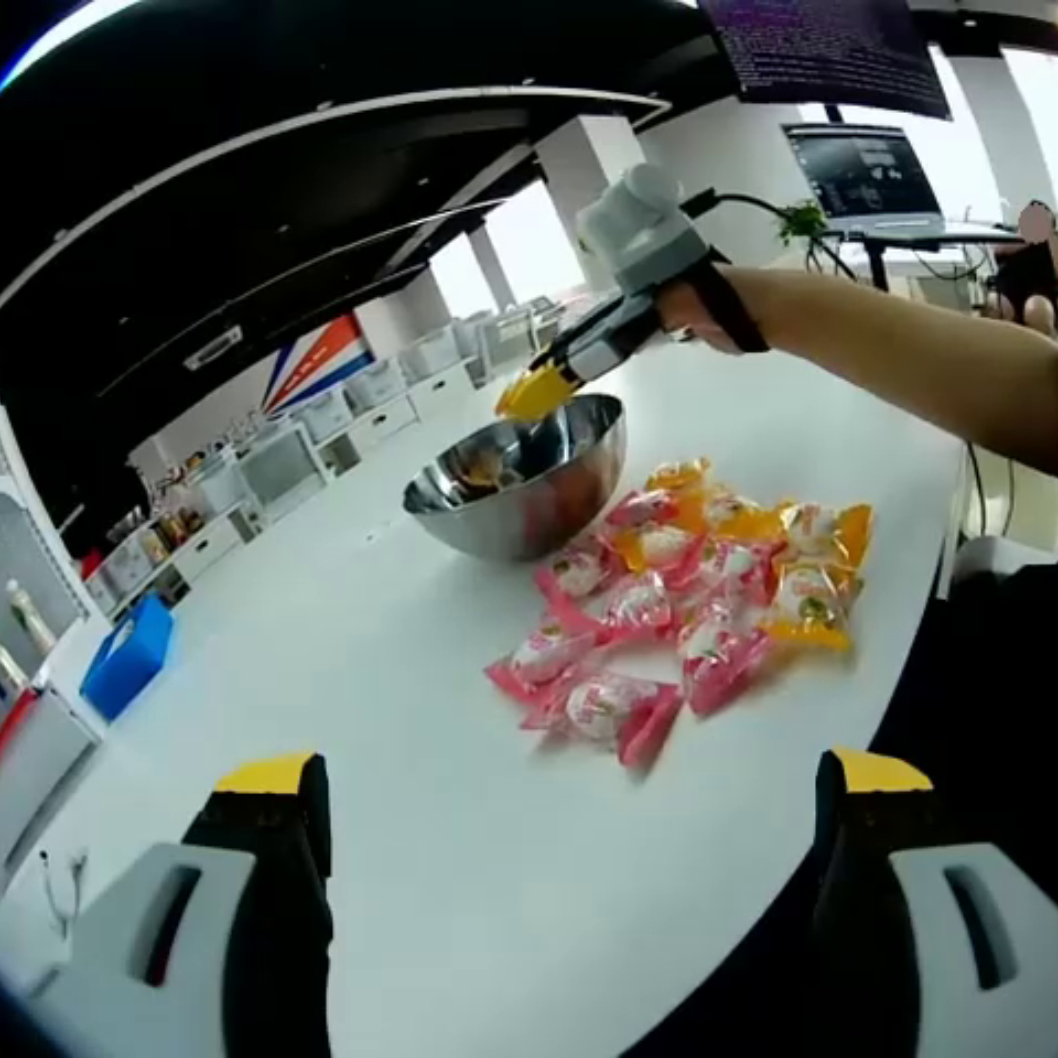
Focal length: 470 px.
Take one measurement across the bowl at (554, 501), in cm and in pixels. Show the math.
Real span: about 16.2 cm
Edges: (430, 533), (627, 434)
Span in the image = sqrt((627 - 430)^2 + (533 - 434)^2) = 220 px
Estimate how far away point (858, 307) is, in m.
0.230
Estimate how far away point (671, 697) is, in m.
0.218
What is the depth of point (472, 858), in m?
0.181
